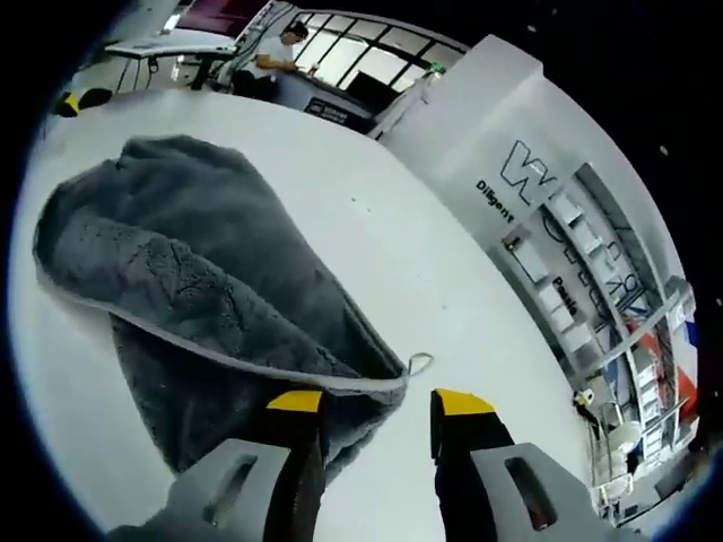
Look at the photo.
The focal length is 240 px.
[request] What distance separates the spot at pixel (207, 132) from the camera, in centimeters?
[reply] About 25 centimeters
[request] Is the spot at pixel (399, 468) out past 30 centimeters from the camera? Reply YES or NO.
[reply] NO
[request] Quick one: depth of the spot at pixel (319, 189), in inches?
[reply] About 13 inches
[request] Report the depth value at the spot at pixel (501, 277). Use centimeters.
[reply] About 76 centimeters
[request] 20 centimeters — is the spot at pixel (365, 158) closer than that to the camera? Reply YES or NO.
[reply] NO
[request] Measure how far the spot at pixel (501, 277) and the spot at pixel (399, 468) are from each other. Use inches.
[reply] About 30 inches
